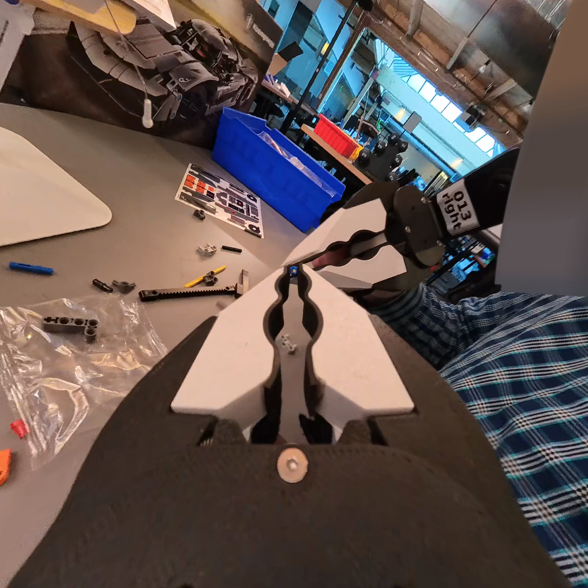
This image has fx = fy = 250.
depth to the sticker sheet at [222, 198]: 0.454 m
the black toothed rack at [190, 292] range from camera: 0.260 m
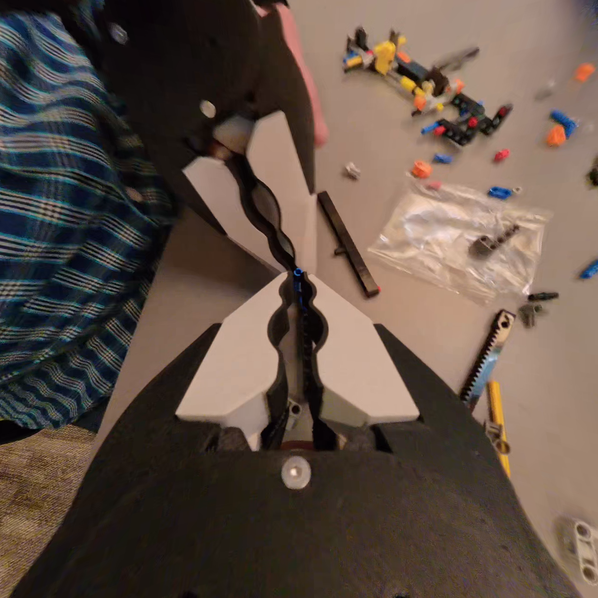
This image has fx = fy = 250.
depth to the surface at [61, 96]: 0.132 m
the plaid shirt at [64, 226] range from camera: 0.123 m
